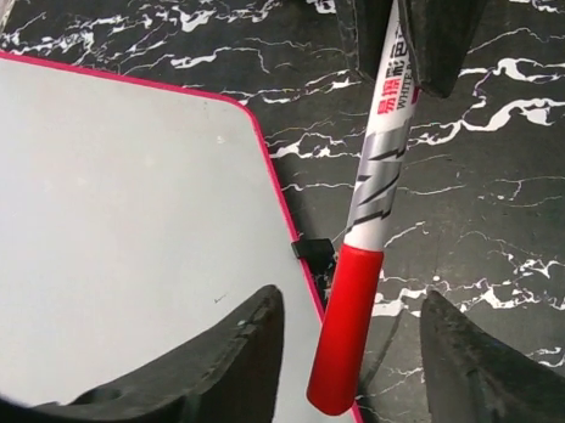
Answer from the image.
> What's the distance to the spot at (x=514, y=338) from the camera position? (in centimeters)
31.3cm
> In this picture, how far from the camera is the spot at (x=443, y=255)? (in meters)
0.354m
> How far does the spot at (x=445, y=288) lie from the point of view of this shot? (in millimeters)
344mm
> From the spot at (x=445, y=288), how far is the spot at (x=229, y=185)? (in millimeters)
166mm
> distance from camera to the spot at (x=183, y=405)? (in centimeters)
6.8cm
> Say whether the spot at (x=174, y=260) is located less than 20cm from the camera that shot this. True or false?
false
